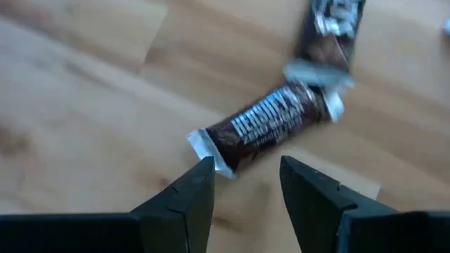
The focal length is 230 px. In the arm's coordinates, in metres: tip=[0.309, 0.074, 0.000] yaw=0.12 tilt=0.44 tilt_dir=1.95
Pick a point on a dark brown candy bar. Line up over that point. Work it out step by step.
Dark brown candy bar: pixel (271, 126)
Going straight down, the gripper lands at: (252, 164)
Error right in the picture ≈ 0.009 m
Error up in the picture ≈ 0.019 m
Picture right, in the arm's axes = (cos(yaw), sin(yaw)) = (cos(0.12), sin(0.12)) = (0.993, 0.120)
Picture up, in the arm's axes = (-sin(yaw), cos(yaw)) = (-0.120, 0.993)
Move = error right × picture right + error up × picture up = 0.009 × (0.993, 0.120) + 0.019 × (-0.120, 0.993) = (0.007, 0.020) m
Target = tip + move = (0.309, 0.074) + (0.007, 0.020) = (0.316, 0.094) m
Length of the move = √(0.007² + 0.020²) = 0.021 m
Already lined up (within 0.02 m)? 0.021 ≥ 0.02, so no
